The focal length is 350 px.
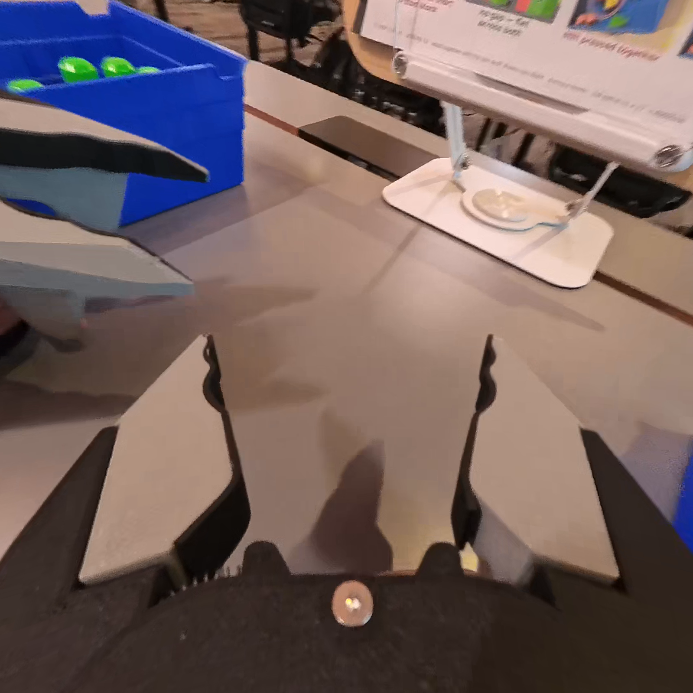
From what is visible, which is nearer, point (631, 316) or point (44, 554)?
point (44, 554)

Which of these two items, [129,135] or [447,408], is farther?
[447,408]

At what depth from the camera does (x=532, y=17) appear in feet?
0.760

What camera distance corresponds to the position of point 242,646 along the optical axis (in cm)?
4.4

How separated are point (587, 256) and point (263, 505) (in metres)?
0.377

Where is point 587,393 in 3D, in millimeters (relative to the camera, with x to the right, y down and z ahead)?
(171, 34, 243)

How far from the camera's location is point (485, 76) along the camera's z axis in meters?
0.255

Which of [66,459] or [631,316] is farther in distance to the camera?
[631,316]

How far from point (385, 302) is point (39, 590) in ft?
0.832

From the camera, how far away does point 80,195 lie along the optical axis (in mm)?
185

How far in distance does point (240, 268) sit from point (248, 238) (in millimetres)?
43

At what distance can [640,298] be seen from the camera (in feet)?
1.060

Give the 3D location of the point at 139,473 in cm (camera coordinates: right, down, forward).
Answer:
(-4.3, 2.7, 7.3)

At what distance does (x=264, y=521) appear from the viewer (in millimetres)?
169

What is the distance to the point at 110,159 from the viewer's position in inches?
6.88

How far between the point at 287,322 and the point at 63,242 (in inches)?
5.75

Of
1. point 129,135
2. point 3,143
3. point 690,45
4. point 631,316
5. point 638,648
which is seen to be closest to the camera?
point 638,648

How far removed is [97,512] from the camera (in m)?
0.065

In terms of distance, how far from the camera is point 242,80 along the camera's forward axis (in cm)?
30.7

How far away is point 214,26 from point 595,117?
5066mm

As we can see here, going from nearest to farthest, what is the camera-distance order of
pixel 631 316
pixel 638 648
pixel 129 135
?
pixel 638 648 < pixel 129 135 < pixel 631 316

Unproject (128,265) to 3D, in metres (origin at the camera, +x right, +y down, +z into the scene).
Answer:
(-0.081, -0.030, 0.133)

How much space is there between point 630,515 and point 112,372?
250 millimetres
